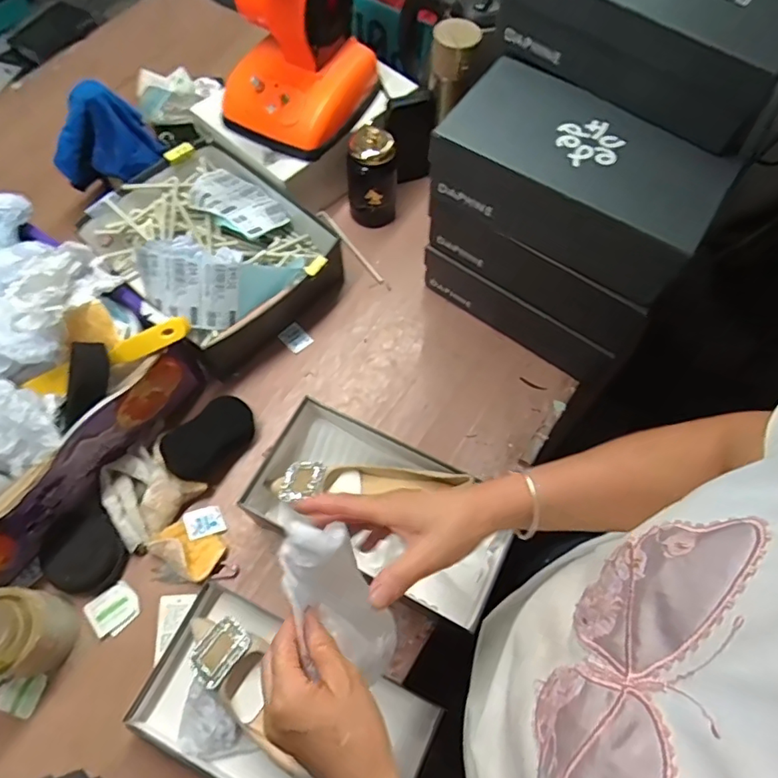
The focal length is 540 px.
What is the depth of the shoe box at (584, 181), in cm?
61.0
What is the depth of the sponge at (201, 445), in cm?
69.9
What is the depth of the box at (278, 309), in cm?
79.6
